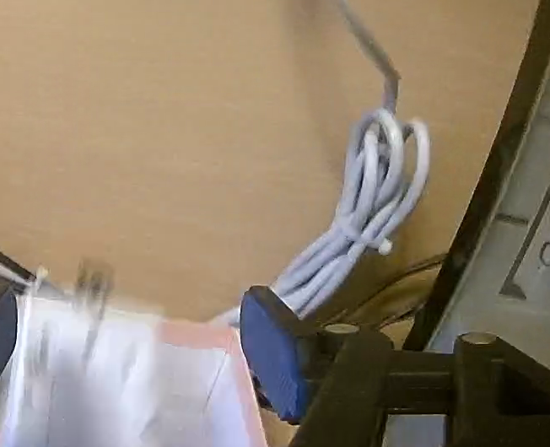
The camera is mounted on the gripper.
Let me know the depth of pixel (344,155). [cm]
35.6
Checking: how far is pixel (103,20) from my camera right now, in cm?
30.9
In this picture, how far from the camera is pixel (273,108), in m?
0.341
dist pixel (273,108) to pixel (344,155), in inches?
1.9
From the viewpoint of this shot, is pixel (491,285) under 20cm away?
no
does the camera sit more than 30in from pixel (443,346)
no
